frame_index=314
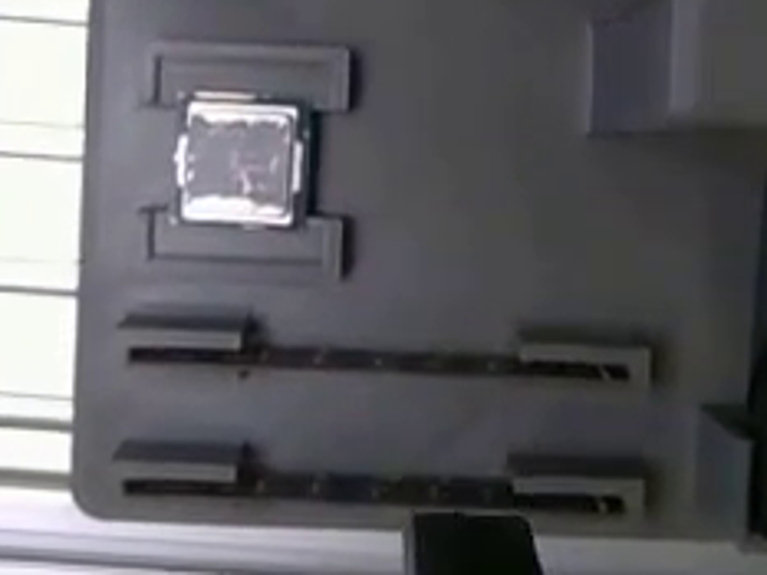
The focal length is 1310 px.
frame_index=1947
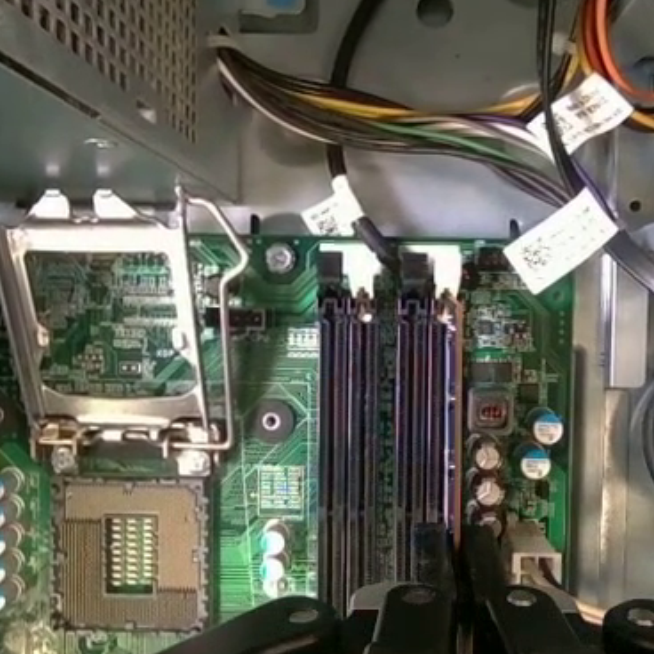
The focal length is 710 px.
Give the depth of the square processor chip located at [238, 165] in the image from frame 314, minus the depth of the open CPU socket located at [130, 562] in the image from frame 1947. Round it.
16 cm
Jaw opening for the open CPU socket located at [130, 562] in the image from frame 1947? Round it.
around 4 cm
